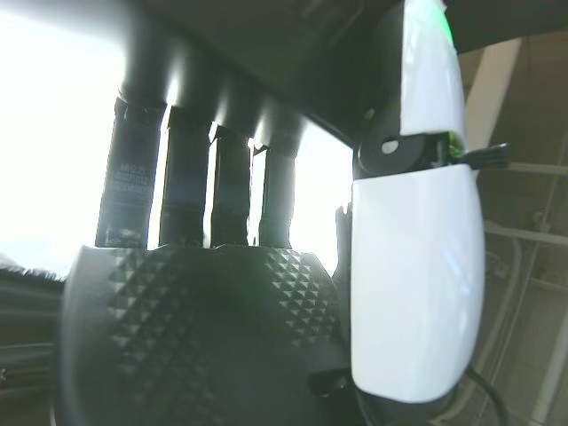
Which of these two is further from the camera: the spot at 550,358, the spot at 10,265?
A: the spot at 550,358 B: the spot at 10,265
A
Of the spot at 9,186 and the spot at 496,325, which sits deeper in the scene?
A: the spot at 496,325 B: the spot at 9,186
A
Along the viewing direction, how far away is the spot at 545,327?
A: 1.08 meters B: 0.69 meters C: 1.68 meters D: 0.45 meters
C
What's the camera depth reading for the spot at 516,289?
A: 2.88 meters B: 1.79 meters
B
